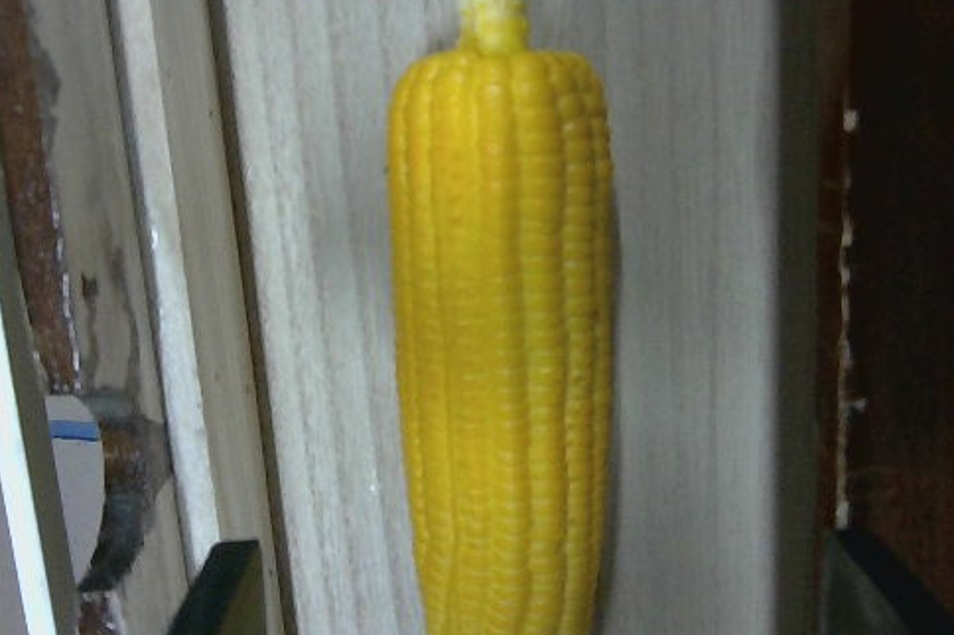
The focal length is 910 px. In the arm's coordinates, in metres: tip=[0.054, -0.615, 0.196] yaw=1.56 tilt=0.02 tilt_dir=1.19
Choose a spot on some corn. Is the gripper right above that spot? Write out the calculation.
Corn: pixel (501, 166)
Going straight down, the gripper lands at: (519, 469)
Gap right in the picture ≈ -0.004 m
Gap up in the picture ≈ 0.066 m
Picture right, in the arm's axes = (cos(yaw), sin(yaw)) = (cos(1.56), sin(1.56)) = (0.011, 1.000)
Picture up, in the arm's axes = (-sin(yaw), cos(yaw)) = (-1.000, 0.011)
Move = gap right × picture right + gap up × picture up = -0.004 × (0.011, 1.000) + 0.066 × (-1.000, 0.011) = (-0.066, -0.003) m
Target = tip + move = (0.054, -0.615) + (-0.066, -0.003) = (-0.012, -0.618) m
Distance to move = √((-0.066)² + (-0.003)²) = 0.066 m
Lined up (within 0.02 m)? 0.066 ≥ 0.02, so no
